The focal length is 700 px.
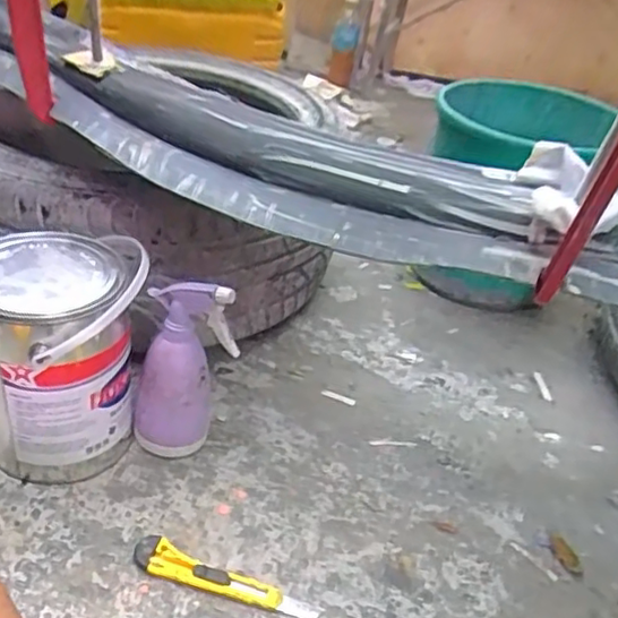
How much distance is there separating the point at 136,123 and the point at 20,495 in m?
0.39

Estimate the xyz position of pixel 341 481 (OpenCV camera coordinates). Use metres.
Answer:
(0.033, 0.195, 0.766)

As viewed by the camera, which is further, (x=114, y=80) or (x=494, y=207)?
(x=114, y=80)

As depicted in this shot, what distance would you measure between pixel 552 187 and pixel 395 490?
343 millimetres

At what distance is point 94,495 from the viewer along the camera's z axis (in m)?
0.68

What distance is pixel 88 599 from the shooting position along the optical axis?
0.58 meters

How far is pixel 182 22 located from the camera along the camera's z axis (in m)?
1.56

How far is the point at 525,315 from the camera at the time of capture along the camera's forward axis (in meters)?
1.12

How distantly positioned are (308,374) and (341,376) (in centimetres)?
4.5

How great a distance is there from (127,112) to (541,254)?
41.5 centimetres

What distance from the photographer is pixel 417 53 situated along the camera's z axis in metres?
2.15

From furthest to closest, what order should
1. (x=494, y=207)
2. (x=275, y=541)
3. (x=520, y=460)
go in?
(x=520, y=460) → (x=275, y=541) → (x=494, y=207)

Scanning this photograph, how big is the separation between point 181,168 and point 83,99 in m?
0.16

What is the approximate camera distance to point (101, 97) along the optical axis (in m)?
0.73

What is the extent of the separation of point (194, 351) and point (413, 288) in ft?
1.77

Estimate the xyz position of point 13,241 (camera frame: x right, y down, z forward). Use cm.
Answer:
(-29.8, -6.5, 68.1)

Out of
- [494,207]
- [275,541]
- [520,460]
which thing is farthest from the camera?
[520,460]

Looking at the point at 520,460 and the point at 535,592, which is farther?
the point at 520,460

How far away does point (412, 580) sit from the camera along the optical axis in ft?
2.19

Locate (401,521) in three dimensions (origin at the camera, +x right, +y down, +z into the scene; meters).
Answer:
(0.095, 0.227, 0.730)

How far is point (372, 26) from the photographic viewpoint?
6.588 ft

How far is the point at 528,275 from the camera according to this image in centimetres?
59.6
